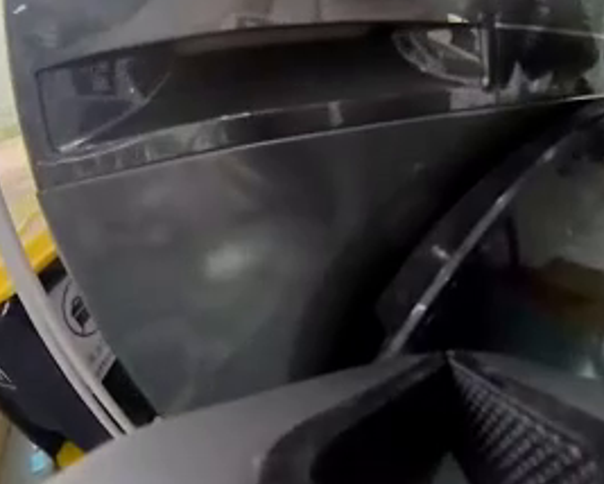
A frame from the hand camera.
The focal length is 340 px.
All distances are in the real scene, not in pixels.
### Next, the distance between pixel (568, 53) and pixel (290, 188).
175mm

### How far off is pixel (290, 188) from whoever took this picture?
139mm

### i need the depth for pixel (274, 41)
113mm

### Between pixel (274, 41) and pixel (311, 238), how far is it?
81mm

### How far does the camera sit from pixel (116, 211)?
130mm

### Estimate depth: pixel (311, 238).
152mm

### Depth reading at pixel (333, 84)?
123mm

